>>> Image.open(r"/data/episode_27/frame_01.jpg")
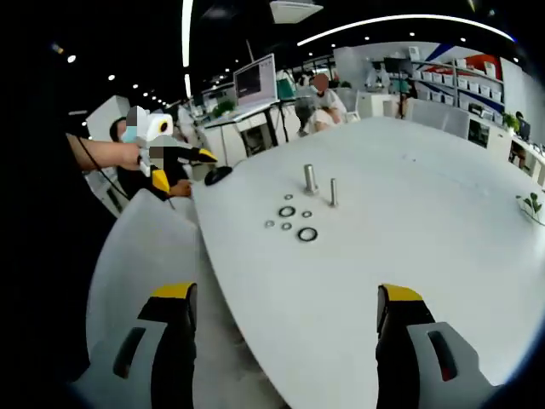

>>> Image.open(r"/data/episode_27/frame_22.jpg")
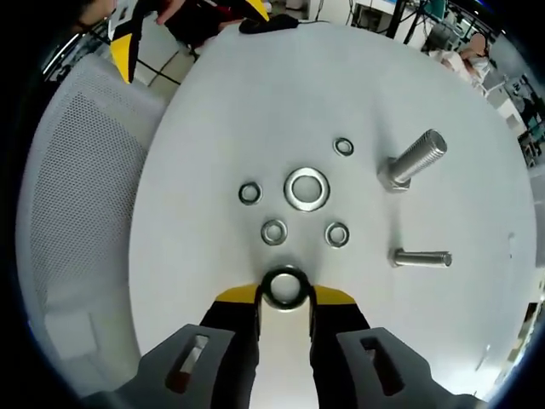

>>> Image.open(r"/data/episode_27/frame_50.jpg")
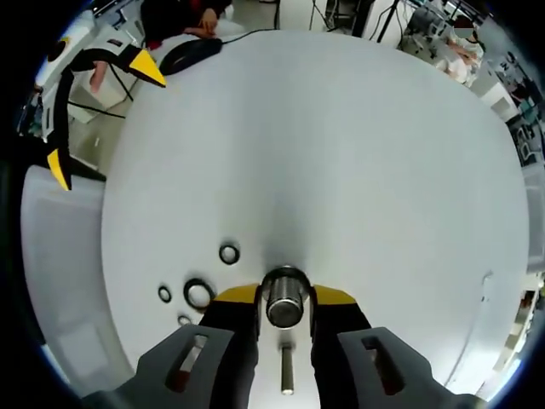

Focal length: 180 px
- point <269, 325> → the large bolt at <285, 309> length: 79 mm
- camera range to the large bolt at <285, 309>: 81 mm
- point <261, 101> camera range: 173 mm
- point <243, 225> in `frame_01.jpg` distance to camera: 359 mm
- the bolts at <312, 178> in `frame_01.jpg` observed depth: 368 mm
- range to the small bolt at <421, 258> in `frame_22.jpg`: 86 mm
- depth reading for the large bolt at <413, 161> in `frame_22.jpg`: 96 mm
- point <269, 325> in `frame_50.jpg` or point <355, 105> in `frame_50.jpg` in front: Point <269, 325> in `frame_50.jpg`
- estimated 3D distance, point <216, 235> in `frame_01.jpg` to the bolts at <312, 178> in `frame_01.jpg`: 229 mm
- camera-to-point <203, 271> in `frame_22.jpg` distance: 130 mm
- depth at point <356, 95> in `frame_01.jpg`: 2159 mm
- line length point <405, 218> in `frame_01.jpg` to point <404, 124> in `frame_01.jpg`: 801 mm
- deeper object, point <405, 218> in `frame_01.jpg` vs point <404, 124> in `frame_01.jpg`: Point <404, 124> in `frame_01.jpg`
